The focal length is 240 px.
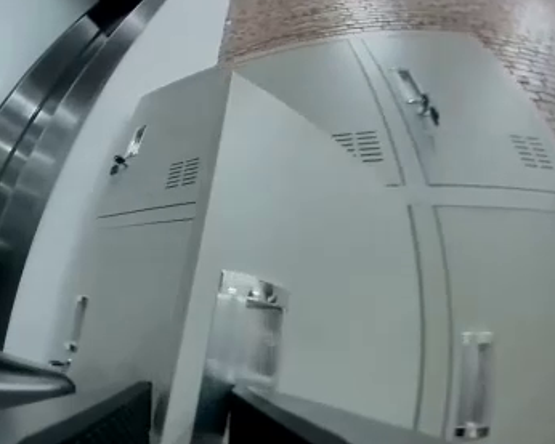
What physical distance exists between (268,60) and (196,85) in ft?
0.607

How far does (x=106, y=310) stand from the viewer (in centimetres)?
31.6

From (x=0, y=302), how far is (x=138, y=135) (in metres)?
0.486

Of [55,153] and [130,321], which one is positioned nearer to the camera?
[130,321]

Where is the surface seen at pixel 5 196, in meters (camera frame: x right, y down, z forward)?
(-0.540, -0.087, 0.301)

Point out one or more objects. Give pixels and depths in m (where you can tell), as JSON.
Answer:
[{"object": "chrome handle", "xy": [243, 332]}, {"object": "door", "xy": [164, 226], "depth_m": 0.375}]

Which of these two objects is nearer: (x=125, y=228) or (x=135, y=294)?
(x=135, y=294)

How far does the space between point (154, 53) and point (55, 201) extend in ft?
2.418

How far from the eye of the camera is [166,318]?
294 mm

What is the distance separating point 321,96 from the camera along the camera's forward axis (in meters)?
0.442

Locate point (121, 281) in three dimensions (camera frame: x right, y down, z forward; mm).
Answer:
(-259, 95, 339)

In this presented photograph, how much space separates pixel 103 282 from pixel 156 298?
0.134 metres

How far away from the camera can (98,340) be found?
29.0cm

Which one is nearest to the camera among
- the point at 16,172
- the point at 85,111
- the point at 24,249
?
the point at 24,249

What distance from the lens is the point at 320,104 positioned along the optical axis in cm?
43.3

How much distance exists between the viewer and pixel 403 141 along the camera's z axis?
36.2cm

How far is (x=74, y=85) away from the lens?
16.56 inches

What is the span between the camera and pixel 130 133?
550mm
